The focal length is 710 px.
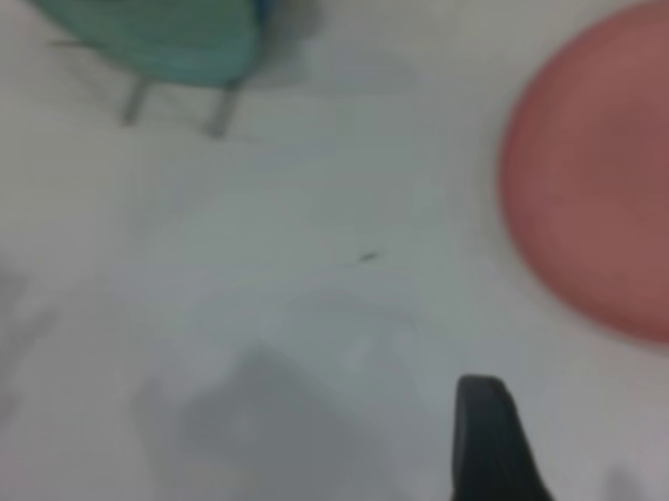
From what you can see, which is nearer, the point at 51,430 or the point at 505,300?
the point at 505,300

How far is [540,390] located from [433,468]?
7.0 centimetres

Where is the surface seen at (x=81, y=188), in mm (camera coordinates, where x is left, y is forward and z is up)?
(192, 545, 47)

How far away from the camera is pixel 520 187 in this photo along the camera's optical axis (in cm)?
41.1

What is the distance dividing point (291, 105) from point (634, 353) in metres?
0.27

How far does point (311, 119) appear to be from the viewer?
19.26 inches

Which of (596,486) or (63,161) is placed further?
(63,161)

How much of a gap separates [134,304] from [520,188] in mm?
266

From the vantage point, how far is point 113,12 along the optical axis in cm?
48.4

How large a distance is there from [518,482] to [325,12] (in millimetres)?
472

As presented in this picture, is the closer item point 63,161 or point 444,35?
point 444,35

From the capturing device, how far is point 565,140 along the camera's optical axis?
41.3 cm

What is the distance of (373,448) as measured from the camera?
1.294ft

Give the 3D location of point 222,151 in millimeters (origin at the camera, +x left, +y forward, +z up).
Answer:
(80, 508, 70)

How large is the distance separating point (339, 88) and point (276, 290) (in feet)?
0.48

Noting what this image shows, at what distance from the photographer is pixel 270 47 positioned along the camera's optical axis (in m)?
0.53

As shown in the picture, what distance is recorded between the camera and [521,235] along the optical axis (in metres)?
0.40

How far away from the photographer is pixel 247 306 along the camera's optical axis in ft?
1.50

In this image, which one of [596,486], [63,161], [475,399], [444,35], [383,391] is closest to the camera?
[475,399]

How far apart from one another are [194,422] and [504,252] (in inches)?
8.40

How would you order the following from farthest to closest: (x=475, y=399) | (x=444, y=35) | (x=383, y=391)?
(x=444, y=35)
(x=383, y=391)
(x=475, y=399)

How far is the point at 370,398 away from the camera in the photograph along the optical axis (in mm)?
405

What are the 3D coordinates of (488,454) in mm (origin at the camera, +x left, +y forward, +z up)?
(-21, 97, -28)
